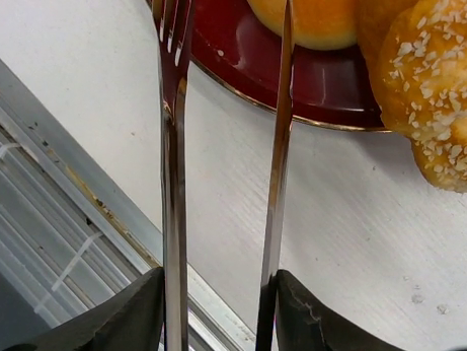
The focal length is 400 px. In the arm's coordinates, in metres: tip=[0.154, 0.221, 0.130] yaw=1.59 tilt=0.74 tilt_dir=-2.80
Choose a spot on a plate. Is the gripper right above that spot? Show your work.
Plate: at (237, 52)
Spot straight below the gripper: (276, 226)
Gap right in the image ≈ -0.026 m
Gap up in the image ≈ 0.107 m
Image right, in the arm's axes = (cos(yaw), sin(yaw)) = (cos(1.59), sin(1.59)) = (-0.019, 1.000)
Image up, in the arm's axes = (-sin(yaw), cos(yaw)) = (-1.000, -0.019)
Move = gap right × image right + gap up × image up = -0.026 × (-0.019, 1.000) + 0.107 × (-1.000, -0.019) = (-0.107, -0.028) m
Goal = tip + move = (0.154, 0.221) + (-0.107, -0.028) = (0.047, 0.193) m
Length of the move = √((-0.107)² + (-0.028)²) = 0.111 m
Lined up (within 0.02 m)? 0.111 ≥ 0.02, so no
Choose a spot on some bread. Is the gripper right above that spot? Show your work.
Bread: at (322, 6)
Spot straight below the gripper: (276, 226)
Gap right in the image ≈ 0.028 m
Gap up in the image ≈ 0.111 m
Image right, in the arm's axes = (cos(yaw), sin(yaw)) = (cos(1.59), sin(1.59)) = (-0.019, 1.000)
Image up, in the arm's axes = (-sin(yaw), cos(yaw)) = (-1.000, -0.019)
Move = gap right × image right + gap up × image up = 0.028 × (-0.019, 1.000) + 0.111 × (-1.000, -0.019) = (-0.112, 0.026) m
Goal = tip + move = (0.154, 0.221) + (-0.112, 0.026) = (0.042, 0.247) m
Length of the move = √((-0.112)² + 0.026²) = 0.115 m
Lined up (within 0.02 m)? 0.115 ≥ 0.02, so no
